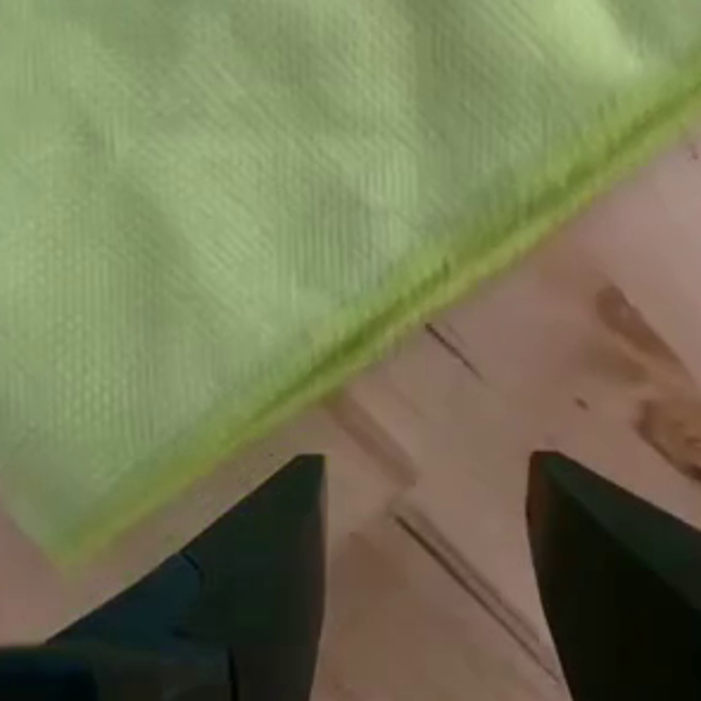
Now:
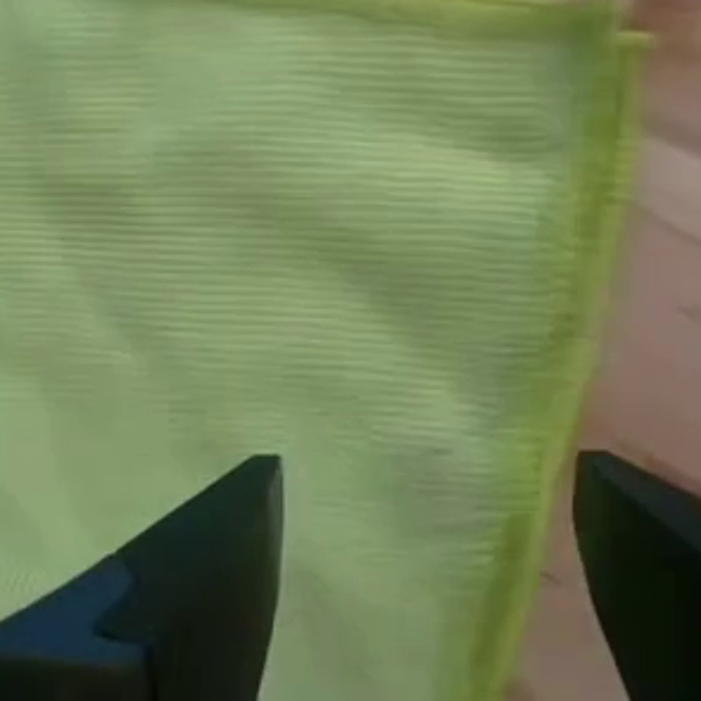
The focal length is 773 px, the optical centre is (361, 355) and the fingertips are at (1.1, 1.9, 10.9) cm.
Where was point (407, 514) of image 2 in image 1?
[301, 247]
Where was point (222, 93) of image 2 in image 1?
out of view
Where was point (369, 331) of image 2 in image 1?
[389, 65]
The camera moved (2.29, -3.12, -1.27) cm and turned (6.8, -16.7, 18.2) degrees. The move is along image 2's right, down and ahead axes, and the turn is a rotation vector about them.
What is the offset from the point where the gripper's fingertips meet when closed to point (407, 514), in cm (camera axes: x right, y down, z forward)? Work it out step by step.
Same point in image 1: (301, 247)
Lens distortion: small
Corrected for the turn = (301, 247) rotated by (-6.8, 16.7, -18.2) degrees = (508, 326)
Parallax in y = 326 − 514 = -188 px
Pixels from centre = 326 − 355 = -29 px
Depth = (focal length × move down − pixels from centre × move ahead) ÷ parallax = (773 × (-3.12) − (-29) × (-1.27)) ÷ (-188) = (-2411.76 − 36.83) ÷ (-188) = -2448.59 ÷ (-188) = 13.0 cm
Right of the camera = (x − centre x) × depth ÷ focal length = (407 − 361) × 13.0 ÷ 773 = 0.8 cm
Down from the camera = (y − centre y) × depth ÷ focal length = (514 − 355) × 13.0 ÷ 773 = 2.7 cm
From the fingertips = (right, down, depth) − fingertips = (0.8, 2.7, 13.0) − (1.1, 1.9, 10.9) = (-0.3, 0.8, 2.1) cm
Between the fingers? no
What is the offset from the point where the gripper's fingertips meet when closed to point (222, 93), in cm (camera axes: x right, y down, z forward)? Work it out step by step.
Same point in image 1: out of view, so can't triangulate
Estimated depth ≈ 14.2 cm
Right of the camera = (x − centre x) × depth ÷ focal length = (222 − 361) × 14.2 ÷ 773 = -2.6 cm
Down from the camera = (y − centre y) × depth ÷ focal length = (93 − 355) × 14.2 ÷ 773 = -4.8 cm
From the fingertips = (right, down, depth) − fingertips = (-2.6, -4.8, 14.2) − (1.1, 1.9, 10.9) = (-3.7, -6.7, 3.3) cm
Between the fingers? no
